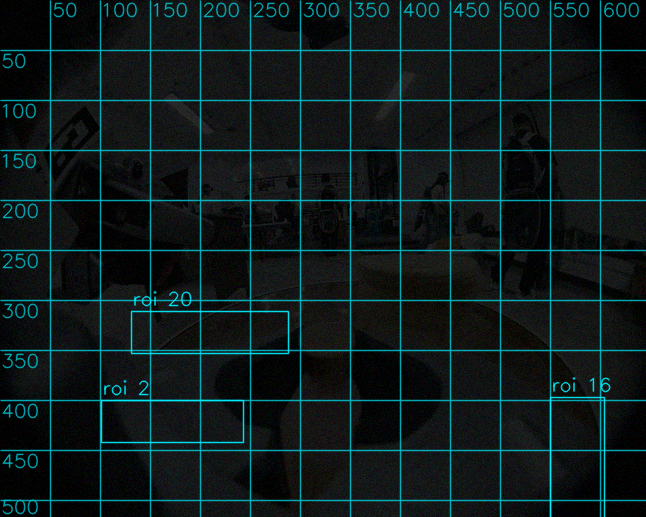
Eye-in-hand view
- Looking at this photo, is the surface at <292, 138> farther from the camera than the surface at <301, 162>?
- No.
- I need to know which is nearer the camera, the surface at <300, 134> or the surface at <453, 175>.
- The surface at <453, 175>.
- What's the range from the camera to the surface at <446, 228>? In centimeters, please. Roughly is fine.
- 265cm.
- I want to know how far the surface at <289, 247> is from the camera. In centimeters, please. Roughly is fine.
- 383cm.
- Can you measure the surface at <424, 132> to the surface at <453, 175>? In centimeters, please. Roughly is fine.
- 147cm.
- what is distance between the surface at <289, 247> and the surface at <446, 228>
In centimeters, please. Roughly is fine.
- 366cm.
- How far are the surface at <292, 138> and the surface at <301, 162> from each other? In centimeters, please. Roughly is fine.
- 267cm.
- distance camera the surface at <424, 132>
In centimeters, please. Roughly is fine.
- 290cm.
